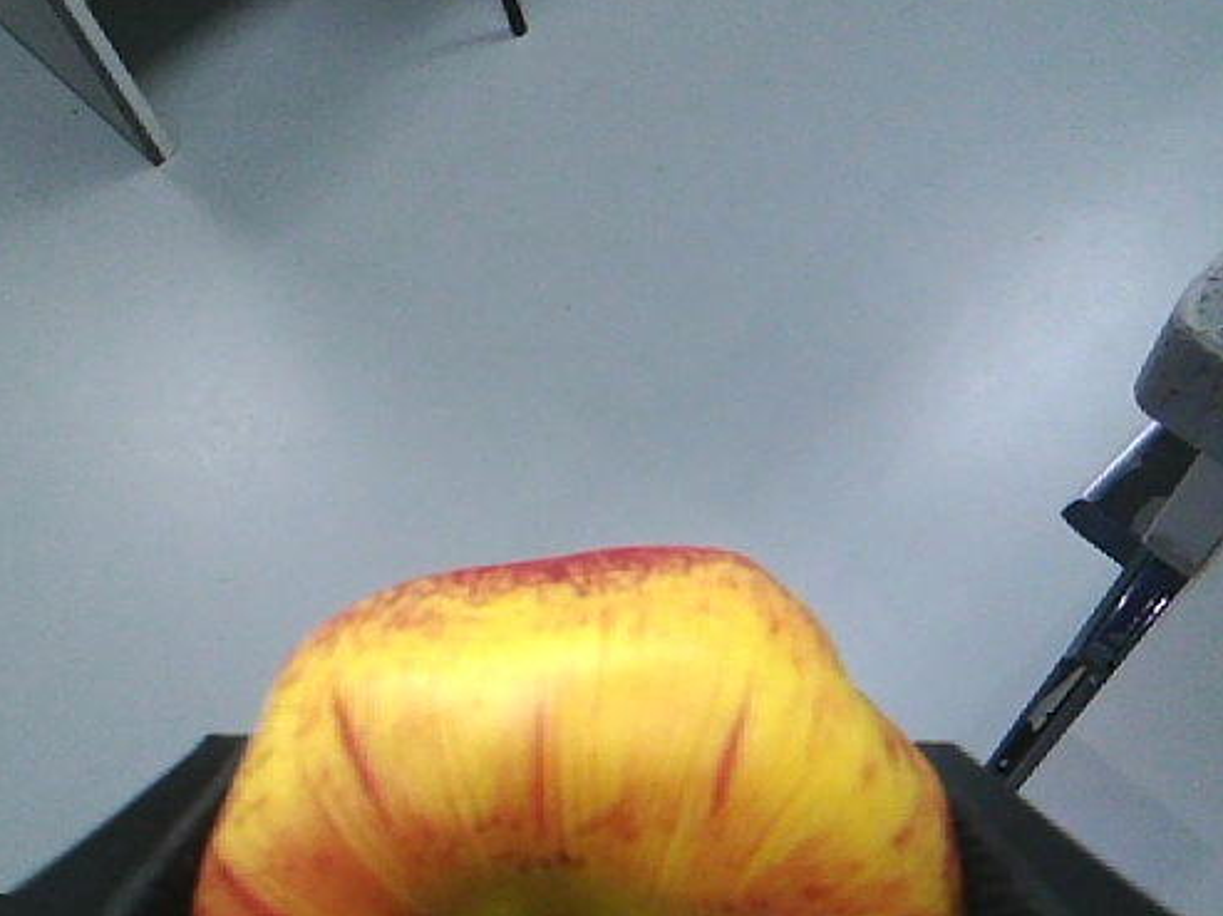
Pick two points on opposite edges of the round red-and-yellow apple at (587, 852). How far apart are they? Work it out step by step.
Real size ≈ 5.8 cm
Edges: (207, 852), (956, 852)
Apparent size = 956 - 207 = 749 px
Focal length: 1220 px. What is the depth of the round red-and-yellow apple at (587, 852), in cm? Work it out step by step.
Distance = focal length · real size / apparent size = 1220 · 5.8 / 749 = 9.4 cm
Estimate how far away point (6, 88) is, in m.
1.63
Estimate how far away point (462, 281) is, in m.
1.43
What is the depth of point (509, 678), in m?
0.09
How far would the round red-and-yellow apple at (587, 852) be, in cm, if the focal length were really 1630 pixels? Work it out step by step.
Distance = focal length · real size / apparent size = 1630 · 5.8 / 749 = 12.6 cm
